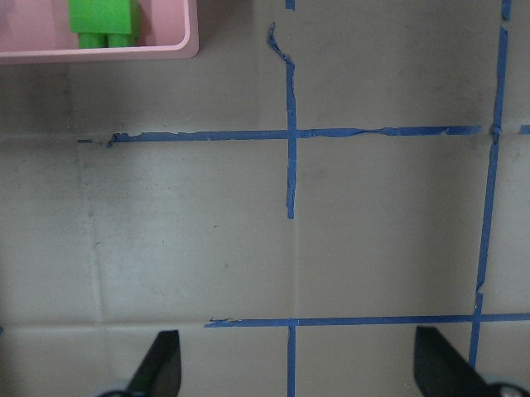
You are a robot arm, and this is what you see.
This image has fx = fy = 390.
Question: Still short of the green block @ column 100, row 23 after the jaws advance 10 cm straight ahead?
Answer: Yep

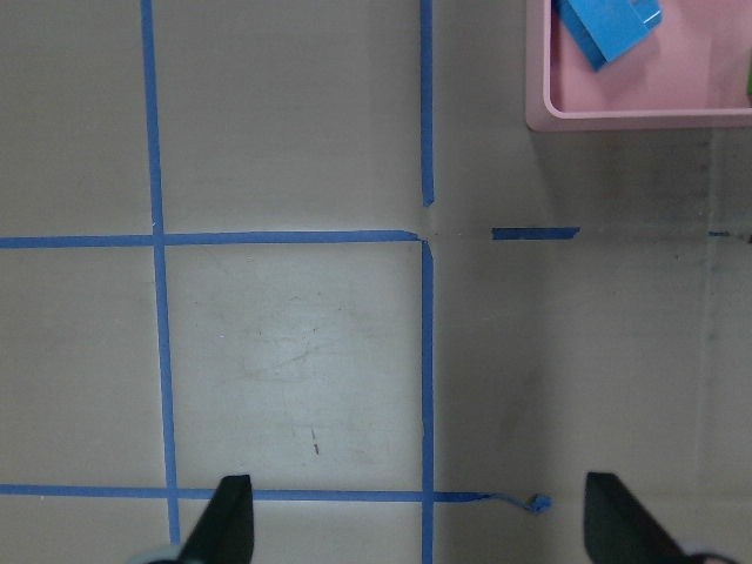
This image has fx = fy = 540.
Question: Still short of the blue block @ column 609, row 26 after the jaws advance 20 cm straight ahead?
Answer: Yep

